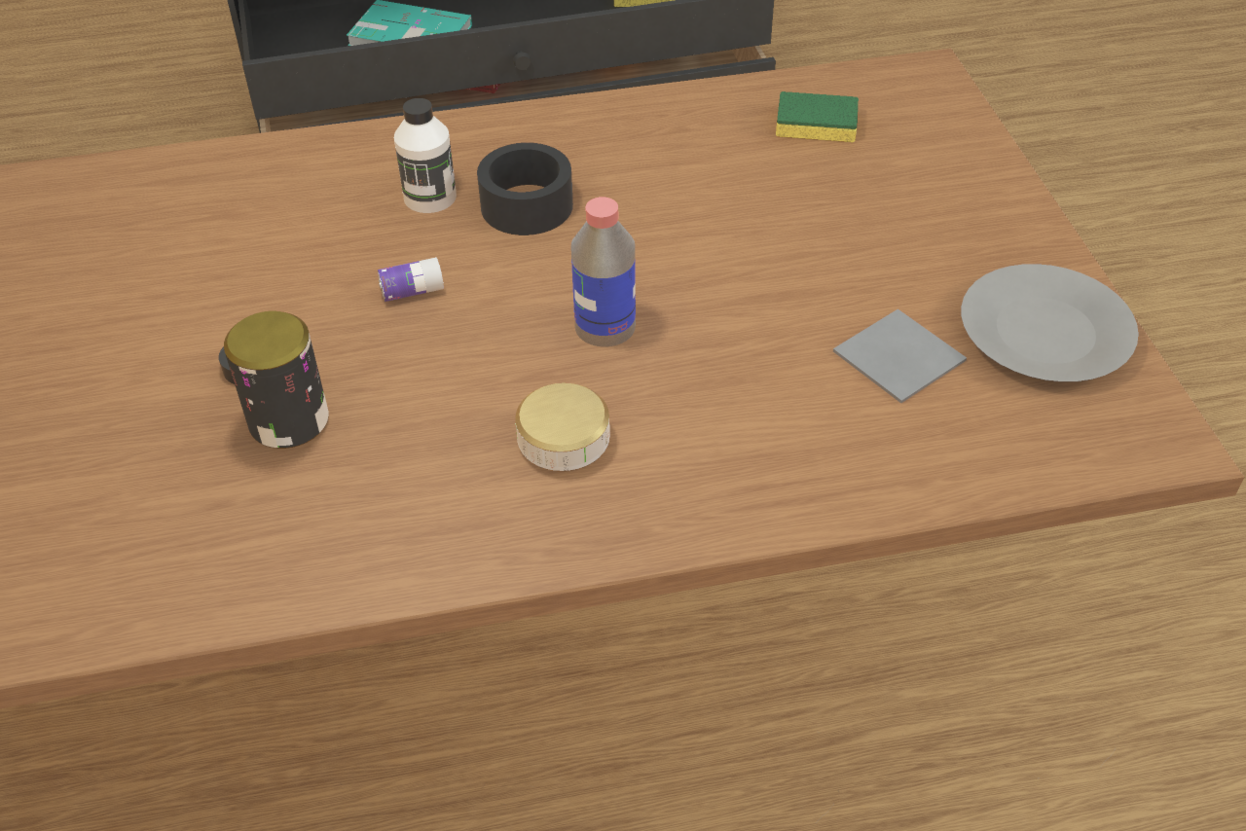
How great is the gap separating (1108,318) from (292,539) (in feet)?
2.651

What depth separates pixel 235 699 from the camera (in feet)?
5.829

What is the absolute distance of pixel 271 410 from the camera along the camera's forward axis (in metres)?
1.200

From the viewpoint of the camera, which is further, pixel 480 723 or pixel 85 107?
pixel 85 107

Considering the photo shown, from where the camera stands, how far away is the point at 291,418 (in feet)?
3.980

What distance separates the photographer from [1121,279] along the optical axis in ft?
7.637

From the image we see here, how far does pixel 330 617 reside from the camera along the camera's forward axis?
1.114m

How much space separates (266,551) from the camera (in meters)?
1.162

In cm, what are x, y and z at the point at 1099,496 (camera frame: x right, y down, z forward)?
(42.0, 7.2, 119.4)

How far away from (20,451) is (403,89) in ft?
3.431

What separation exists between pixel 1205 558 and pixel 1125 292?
22.28 inches

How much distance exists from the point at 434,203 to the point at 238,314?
0.246 metres

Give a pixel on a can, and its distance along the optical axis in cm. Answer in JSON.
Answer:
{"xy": [276, 379], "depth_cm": 117.5}

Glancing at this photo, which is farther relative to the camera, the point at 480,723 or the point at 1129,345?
the point at 480,723

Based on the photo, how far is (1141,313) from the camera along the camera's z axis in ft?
7.442

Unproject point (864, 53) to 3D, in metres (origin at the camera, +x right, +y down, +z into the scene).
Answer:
(0.505, -0.757, 2.825)

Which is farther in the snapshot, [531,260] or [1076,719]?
[1076,719]

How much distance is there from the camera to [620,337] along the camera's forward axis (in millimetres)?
1327

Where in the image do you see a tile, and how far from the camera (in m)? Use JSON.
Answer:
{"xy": [899, 355], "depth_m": 1.312}
